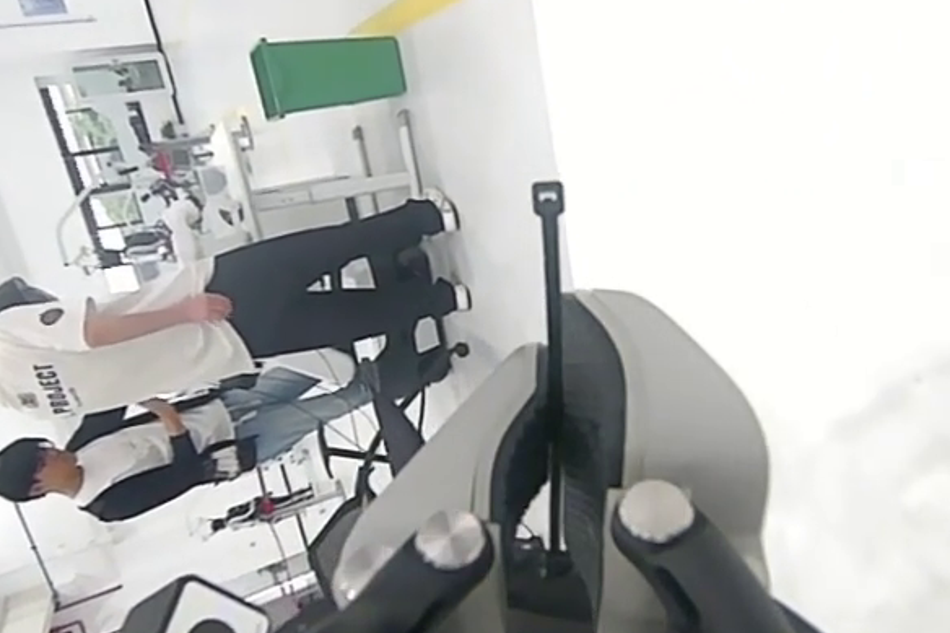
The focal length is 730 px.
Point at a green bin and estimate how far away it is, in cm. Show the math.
Position in the image: (353, 69)
Opposite edges: (256, 82), (398, 56)
Size in pixels = √((398 − 256)² + (82 − 56)²) = 144 px
True size ≈ 48.0 cm
Distance = focal length × true size ÷ size in pixels = 730 × 48.0 ÷ 144 = 243.3 cm
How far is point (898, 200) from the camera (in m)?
0.232
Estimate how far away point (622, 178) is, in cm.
36.9
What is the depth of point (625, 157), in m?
0.362
